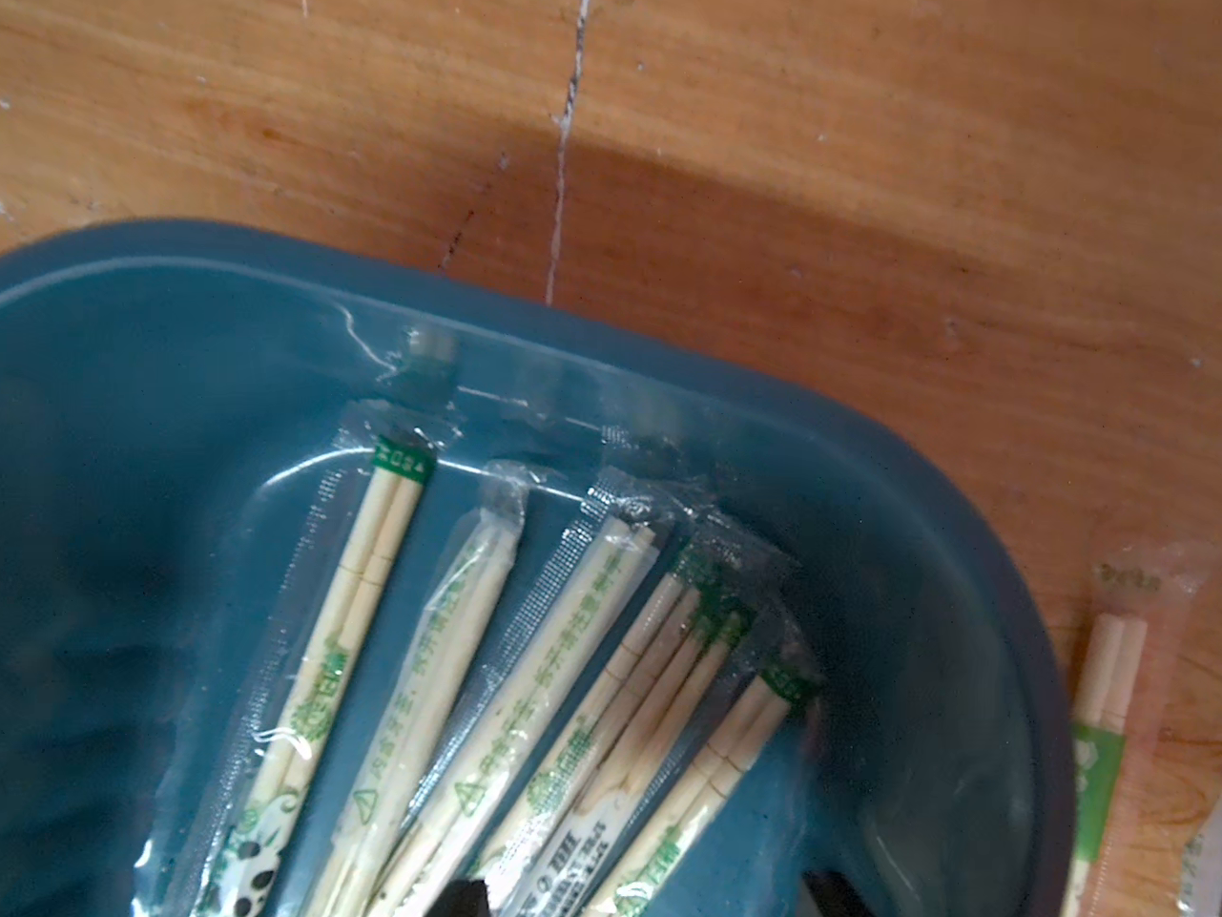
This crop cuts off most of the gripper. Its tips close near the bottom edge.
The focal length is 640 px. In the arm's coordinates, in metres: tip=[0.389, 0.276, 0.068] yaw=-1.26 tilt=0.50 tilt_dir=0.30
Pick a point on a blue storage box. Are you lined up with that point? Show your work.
Blue storage box: pixel (62, 468)
Going straight down, the gripper lands at: (647, 807)
Gap right in the picture ≈ -0.096 m
Gap up in the picture ≈ 0.061 m
Picture right, in the arm's axes = (cos(yaw), sin(yaw)) = (cos(-1.26), sin(-1.26)) = (0.306, -0.952)
Picture up, in the arm's axes = (-sin(yaw), cos(yaw)) = (0.952, 0.306)
Move = gap right × picture right + gap up × picture up = -0.096 × (0.306, -0.952) + 0.061 × (0.952, 0.306) = (0.029, 0.110) m
New position = tip + move = (0.389, 0.276) + (0.029, 0.110) = (0.418, 0.386) m
Distance to move = √(0.029² + 0.110²) = 0.114 m
Lined up (within 0.02 m)? 0.114 ≥ 0.02, so no
